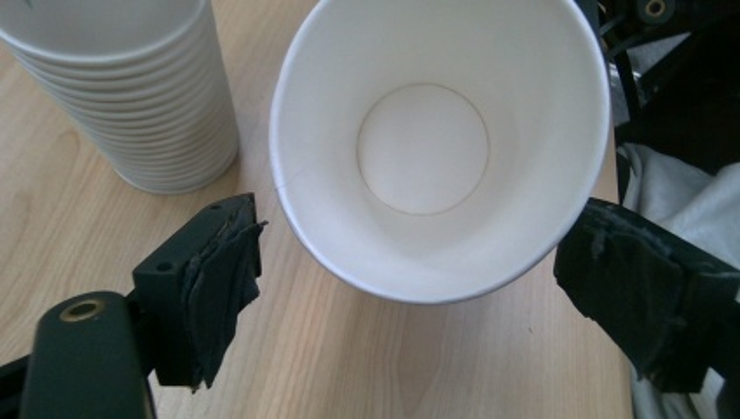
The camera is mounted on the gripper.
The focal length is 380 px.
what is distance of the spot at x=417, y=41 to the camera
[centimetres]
Roughly 9.4cm.
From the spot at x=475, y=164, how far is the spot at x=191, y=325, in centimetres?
Approximately 8.4cm.
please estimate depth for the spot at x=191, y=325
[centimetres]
Maybe 6.8cm.
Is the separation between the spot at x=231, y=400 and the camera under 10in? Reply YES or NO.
YES.
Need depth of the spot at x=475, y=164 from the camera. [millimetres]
Roughly 111mm from the viewpoint.
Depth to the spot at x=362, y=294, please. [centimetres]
Estimated at 21.0cm.
